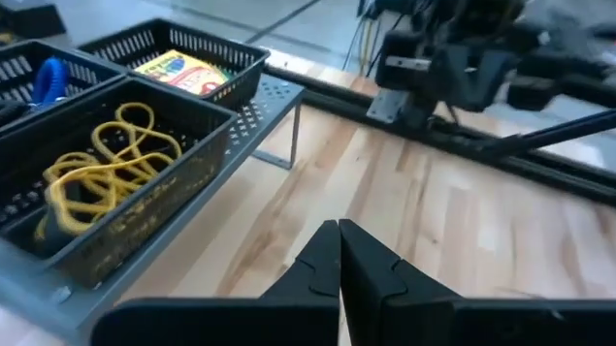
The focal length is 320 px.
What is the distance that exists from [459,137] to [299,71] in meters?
0.356

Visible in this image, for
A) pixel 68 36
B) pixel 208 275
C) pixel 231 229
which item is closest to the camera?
pixel 208 275

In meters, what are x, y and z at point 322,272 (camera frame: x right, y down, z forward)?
(0.003, 0.021, 0.067)

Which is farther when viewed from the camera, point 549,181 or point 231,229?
point 549,181

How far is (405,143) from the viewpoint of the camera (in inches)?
22.00

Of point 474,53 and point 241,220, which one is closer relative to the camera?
point 474,53

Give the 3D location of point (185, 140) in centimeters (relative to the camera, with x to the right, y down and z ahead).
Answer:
(-10.3, -2.8, 26.4)

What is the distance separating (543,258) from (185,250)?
45.7 cm

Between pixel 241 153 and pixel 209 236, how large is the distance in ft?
0.466

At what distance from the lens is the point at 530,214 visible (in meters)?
0.465

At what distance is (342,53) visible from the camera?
9.317ft

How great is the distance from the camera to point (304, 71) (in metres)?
0.693

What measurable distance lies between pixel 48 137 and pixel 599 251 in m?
0.636

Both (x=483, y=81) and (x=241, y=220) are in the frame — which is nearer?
(x=483, y=81)

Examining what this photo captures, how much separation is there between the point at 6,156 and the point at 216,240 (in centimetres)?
21.8

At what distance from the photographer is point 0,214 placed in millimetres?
201

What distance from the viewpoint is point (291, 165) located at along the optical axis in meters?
0.478

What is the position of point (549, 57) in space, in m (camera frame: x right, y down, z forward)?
(0.242, -0.115, 0.311)

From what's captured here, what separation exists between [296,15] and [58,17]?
213.2cm

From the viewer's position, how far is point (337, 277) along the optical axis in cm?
6.6

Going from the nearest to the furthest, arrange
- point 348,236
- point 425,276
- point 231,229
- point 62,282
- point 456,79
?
1. point 425,276
2. point 348,236
3. point 62,282
4. point 456,79
5. point 231,229

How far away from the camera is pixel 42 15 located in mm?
2455

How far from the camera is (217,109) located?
24.3cm
